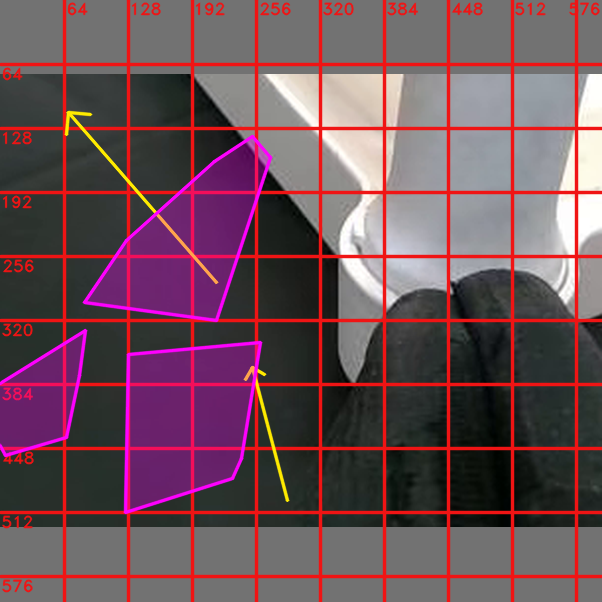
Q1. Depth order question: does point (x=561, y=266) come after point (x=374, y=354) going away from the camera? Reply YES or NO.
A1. YES.

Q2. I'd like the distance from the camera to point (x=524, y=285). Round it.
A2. 10 centimetres.

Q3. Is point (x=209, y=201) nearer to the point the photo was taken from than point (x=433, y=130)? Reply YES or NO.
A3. NO.

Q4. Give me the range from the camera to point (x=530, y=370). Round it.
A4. 7 centimetres.

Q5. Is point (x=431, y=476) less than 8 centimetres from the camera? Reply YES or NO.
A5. YES.

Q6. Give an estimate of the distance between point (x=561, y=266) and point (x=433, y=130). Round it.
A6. 4 centimetres.

